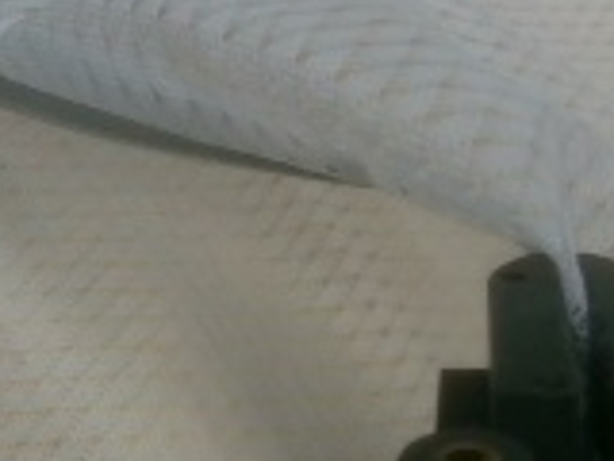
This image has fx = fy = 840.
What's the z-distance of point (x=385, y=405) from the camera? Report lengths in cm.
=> 16.6 centimeters
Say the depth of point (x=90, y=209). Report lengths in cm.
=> 18.9 centimeters
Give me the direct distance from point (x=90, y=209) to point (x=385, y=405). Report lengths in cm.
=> 7.5 centimeters
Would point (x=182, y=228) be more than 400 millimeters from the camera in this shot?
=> No
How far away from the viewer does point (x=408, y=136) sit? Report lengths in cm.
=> 13.2 centimeters
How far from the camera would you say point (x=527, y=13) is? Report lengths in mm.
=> 214 millimeters
